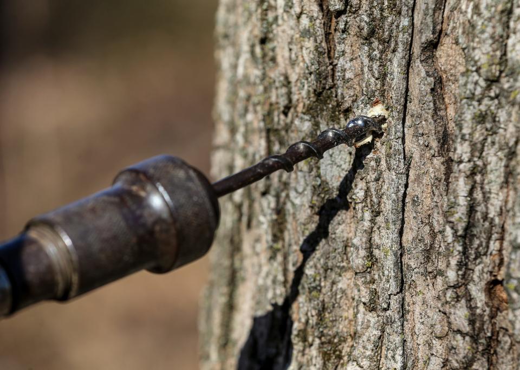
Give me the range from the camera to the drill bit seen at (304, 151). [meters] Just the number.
0.392
